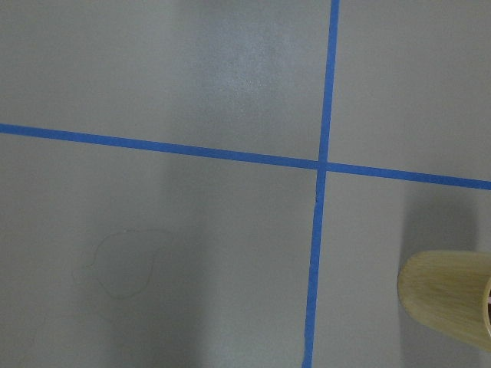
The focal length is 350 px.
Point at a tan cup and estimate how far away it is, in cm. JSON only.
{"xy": [443, 285], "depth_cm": 30.1}
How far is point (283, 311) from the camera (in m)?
0.371
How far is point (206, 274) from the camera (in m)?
0.372
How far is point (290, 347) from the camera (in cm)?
36.6
